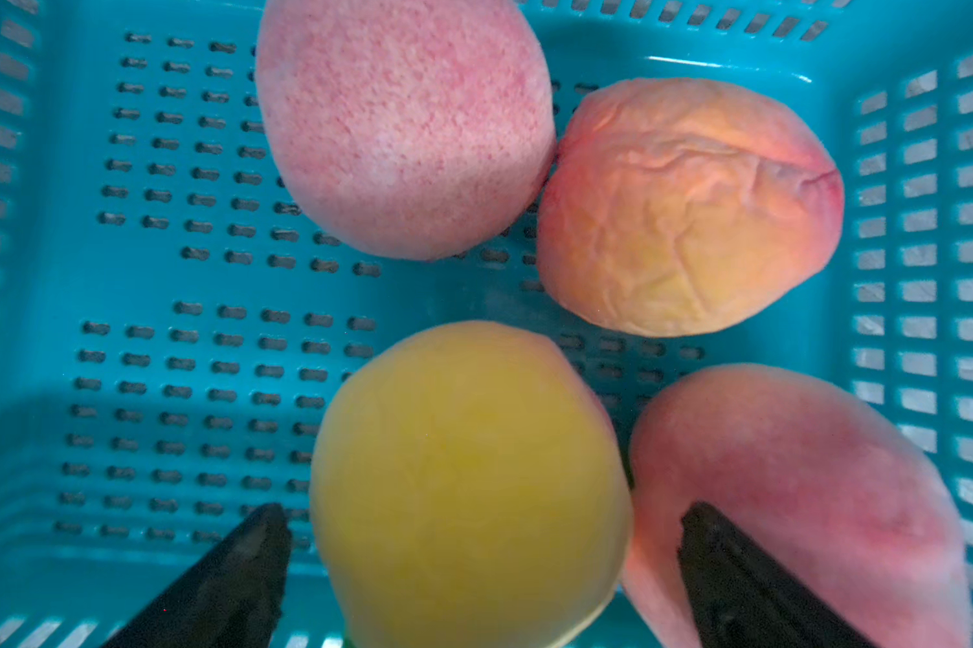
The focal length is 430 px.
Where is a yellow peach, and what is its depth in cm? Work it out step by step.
Pixel: (469, 502)
Edge pixels: (319, 551), (618, 453)
Size in pixels = sqrt((618 - 319)^2 + (551 - 453)^2) = 315 px
Actual size: about 6.2 cm
Depth = focal length * actual size / size in pixels = 430 * 6.2 / 315 = 8.5 cm
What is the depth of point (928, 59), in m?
0.14
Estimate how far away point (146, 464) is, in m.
0.15
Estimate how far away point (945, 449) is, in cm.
12.7
